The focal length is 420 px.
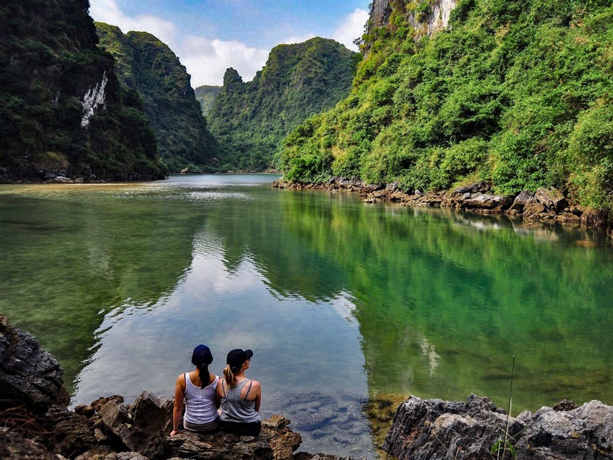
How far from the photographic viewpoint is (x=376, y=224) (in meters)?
24.8

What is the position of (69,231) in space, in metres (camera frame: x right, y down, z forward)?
(-11.48, 0.07, 20.31)

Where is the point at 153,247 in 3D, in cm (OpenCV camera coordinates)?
(-630, 72, 1724)

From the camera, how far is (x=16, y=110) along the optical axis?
205 ft

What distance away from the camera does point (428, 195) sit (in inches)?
1425

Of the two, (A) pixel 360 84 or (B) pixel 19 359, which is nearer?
(B) pixel 19 359

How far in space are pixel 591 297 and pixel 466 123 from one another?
28453mm

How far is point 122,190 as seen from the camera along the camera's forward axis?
174 feet

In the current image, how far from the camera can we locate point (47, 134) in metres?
66.9

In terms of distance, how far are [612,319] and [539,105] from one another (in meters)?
21.6

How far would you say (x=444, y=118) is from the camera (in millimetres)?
38432

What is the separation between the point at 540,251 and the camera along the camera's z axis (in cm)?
1675

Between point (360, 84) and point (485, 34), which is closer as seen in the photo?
point (485, 34)

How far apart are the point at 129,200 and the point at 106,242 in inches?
886

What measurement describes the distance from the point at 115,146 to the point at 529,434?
8671 centimetres

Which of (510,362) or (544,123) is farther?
(544,123)

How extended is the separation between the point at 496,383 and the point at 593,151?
15977 millimetres

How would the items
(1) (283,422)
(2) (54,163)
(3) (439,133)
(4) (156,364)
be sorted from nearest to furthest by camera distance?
(1) (283,422) → (4) (156,364) → (3) (439,133) → (2) (54,163)

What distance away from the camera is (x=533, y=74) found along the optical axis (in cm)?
3238

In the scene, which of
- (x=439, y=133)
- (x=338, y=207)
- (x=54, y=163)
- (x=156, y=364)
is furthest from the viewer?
(x=54, y=163)

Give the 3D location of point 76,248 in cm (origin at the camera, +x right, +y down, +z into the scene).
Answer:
(-894, 73, 1628)

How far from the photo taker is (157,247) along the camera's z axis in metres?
17.3

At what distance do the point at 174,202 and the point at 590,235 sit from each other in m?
32.1
